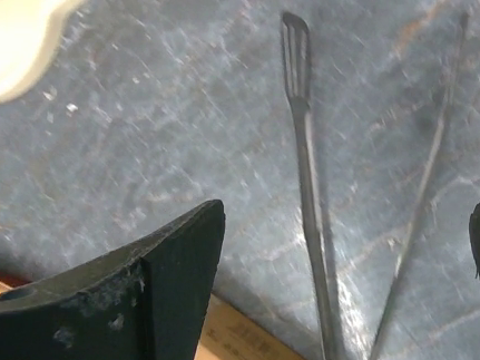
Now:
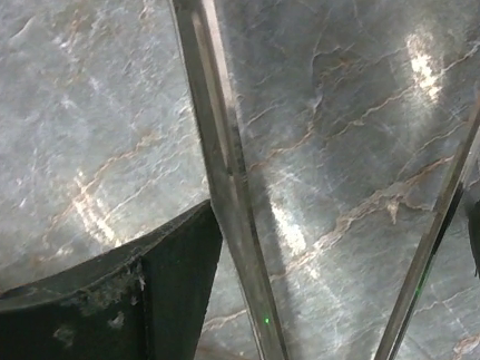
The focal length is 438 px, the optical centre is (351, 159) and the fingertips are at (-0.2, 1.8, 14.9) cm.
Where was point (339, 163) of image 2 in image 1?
[364, 217]
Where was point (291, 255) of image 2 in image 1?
[339, 267]
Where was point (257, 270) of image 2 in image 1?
[320, 274]
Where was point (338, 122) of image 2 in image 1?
[364, 197]
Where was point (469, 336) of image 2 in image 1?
[436, 326]
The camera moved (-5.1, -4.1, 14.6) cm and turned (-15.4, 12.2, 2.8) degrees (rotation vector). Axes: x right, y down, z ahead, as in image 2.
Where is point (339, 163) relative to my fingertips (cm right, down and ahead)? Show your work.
In image 1: (364, 217)
Lens distortion: small
Without the rotation = (364, 217) rotated by (15.4, -12.2, -2.8) degrees = (269, 100)
Disparity in x = 269 - 339 = -70 px
Pixels from centre = 269 - 351 = -82 px
Depth = (focal length * move right - pixels from centre * move ahead) / disparity = (438 * (-5.1) - (-82) * 14.6) / (-70) = (-2233.8 - (-1197.2)) / (-70) = -1036.6 / (-70) = 14.8 cm
Right of the camera = (x - centre x) * depth / focal length = (339 - 351) * 14.8 / 438 = -0.4 cm
Down from the camera = (y - centre y) * depth / focal length = (163 - 159) * 14.8 / 438 = 0.1 cm
Offset = (right, down, depth) - fingertips = (-0.4, 0.1, 14.8) - (-0.2, 1.8, 14.9) = (-0.2, -1.7, -0.1) cm
Would the fingertips close on that exact spot? maybe
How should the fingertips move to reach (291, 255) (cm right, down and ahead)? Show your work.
In image 1: (339, 267)
Lens distortion: small
Without the rotation = (339, 267) rotated by (15.4, -12.2, -2.8) degrees = (247, 151)
Disparity in y = 151 - 255 = -104 px
Pixels from centre = 151 - 159 = -8 px
Depth = (focal length * move down - pixels from centre * move ahead) / disparity = (438 * (-4.1) - (-8) * 14.6) / (-104) = (-1795.8 - (-116.8)) / (-104) = -1679 / (-104) = 16.1 cm
Right of the camera = (x - centre x) * depth / focal length = (291 - 351) * 16.1 / 438 = -2.2 cm
Down from the camera = (y - centre y) * depth / focal length = (255 - 159) * 16.1 / 438 = 3.5 cm
Offset = (right, down, depth) - fingertips = (-2.2, 3.5, 16.1) - (-0.2, 1.8, 14.9) = (-2.0, 1.7, 1.2) cm
Would the fingertips close on that exact spot? no
